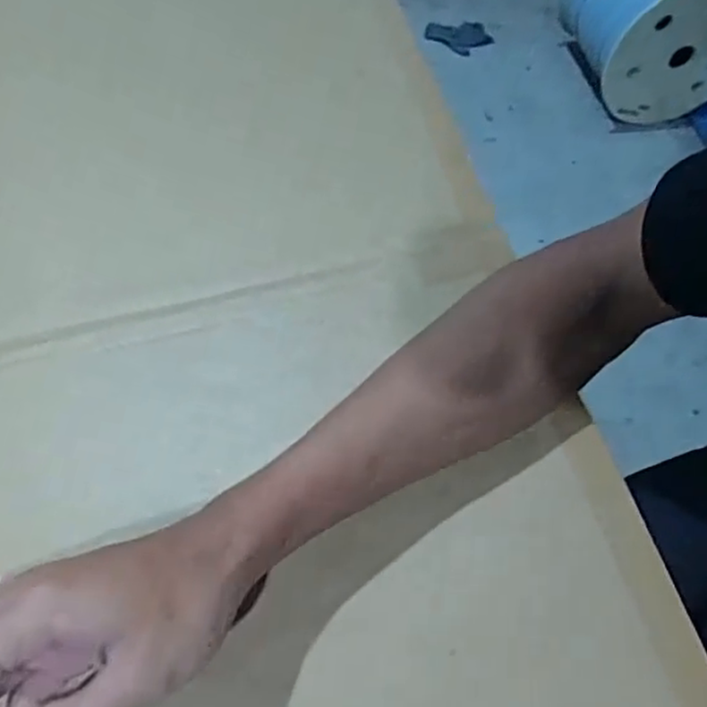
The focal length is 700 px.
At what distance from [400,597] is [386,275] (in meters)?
0.21

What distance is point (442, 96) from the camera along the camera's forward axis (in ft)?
5.20

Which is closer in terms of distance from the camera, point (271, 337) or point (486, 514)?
point (486, 514)

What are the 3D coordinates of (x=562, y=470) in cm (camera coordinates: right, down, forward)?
(11.9, 6.6, 39.0)

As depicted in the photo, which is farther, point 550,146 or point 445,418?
point 550,146

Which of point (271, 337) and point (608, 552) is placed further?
point (271, 337)

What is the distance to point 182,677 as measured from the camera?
0.940ft

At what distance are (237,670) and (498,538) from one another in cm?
14.9

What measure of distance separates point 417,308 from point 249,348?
11.2 cm

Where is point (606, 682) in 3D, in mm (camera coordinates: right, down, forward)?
(128, 166, 349)

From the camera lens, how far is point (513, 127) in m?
1.53

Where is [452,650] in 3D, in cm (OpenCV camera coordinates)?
(5.1, 15.2, 36.0)

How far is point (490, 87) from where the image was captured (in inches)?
62.17

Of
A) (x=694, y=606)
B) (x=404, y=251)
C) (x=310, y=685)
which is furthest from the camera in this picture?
(x=404, y=251)

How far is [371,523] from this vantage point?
0.39 meters

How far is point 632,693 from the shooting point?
1.131 feet

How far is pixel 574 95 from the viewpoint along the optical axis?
1.56 m

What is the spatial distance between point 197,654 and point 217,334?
0.21m

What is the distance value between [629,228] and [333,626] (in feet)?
0.86

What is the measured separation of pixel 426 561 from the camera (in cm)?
37.8

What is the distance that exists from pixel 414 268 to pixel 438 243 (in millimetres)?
24

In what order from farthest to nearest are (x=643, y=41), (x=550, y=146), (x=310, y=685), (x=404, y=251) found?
(x=550, y=146), (x=643, y=41), (x=404, y=251), (x=310, y=685)

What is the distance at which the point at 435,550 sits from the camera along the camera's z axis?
1.244ft
